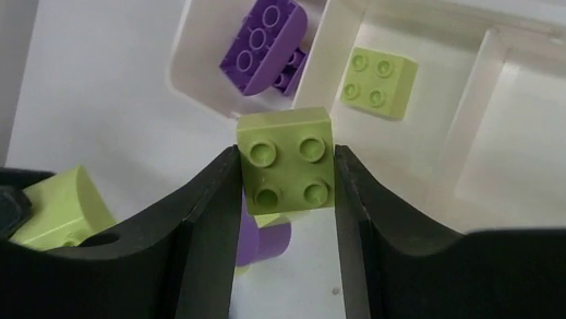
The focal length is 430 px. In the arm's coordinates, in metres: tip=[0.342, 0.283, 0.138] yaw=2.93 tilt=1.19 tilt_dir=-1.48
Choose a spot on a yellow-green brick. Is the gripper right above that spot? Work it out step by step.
Yellow-green brick: pixel (286, 146)
Where the gripper would land: (289, 156)
Offset right in the image ~ 0.003 m
Offset up in the image ~ 0.003 m
Image right, in the arm's axes = (cos(yaw), sin(yaw)) = (cos(2.93), sin(2.93)) = (-0.978, 0.210)
Image up, in the arm's axes = (-sin(yaw), cos(yaw)) = (-0.210, -0.978)
Move = offset right * image right + offset up * image up = 0.003 * (-0.978, 0.210) + 0.003 * (-0.210, -0.978) = (-0.004, -0.002) m
Target = tip + move = (0.342, 0.283) + (-0.004, -0.002) = (0.338, 0.281) m
Length of the move = sqrt((-0.004)**2 + (-0.002)**2) = 0.004 m
Lined up (within 0.02 m)? 0.004 < 0.02, so yes
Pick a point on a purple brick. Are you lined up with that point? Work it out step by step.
Purple brick: pixel (274, 28)
Where the gripper would land: (289, 156)
Offset right in the image ~ -0.063 m
Offset up in the image ~ 0.082 m
Image right, in the arm's axes = (cos(yaw), sin(yaw)) = (cos(2.93), sin(2.93)) = (-0.978, 0.210)
Image up, in the arm's axes = (-sin(yaw), cos(yaw)) = (-0.210, -0.978)
Move = offset right * image right + offset up * image up = -0.063 * (-0.978, 0.210) + 0.082 * (-0.210, -0.978) = (0.044, -0.093) m
Target = tip + move = (0.342, 0.283) + (0.044, -0.093) = (0.386, 0.190) m
Length of the move = sqrt(0.044**2 + (-0.093)**2) = 0.103 m
Lined up (within 0.02 m)? 0.103 >= 0.02, so no
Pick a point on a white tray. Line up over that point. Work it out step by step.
White tray: pixel (524, 130)
Where the gripper would land: (289, 156)
Offset right in the image ~ 0.056 m
Offset up in the image ~ 0.015 m
Image right, in the arm's axes = (cos(yaw), sin(yaw)) = (cos(2.93), sin(2.93)) = (-0.978, 0.210)
Image up, in the arm's axes = (-sin(yaw), cos(yaw)) = (-0.210, -0.978)
Move = offset right * image right + offset up * image up = 0.056 * (-0.978, 0.210) + 0.015 * (-0.210, -0.978) = (-0.058, -0.003) m
Target = tip + move = (0.342, 0.283) + (-0.058, -0.003) = (0.284, 0.280) m
Length of the move = sqrt((-0.058)**2 + (-0.003)**2) = 0.058 m
Lined up before moving (within 0.02 m)? 0.058 >= 0.02, so no
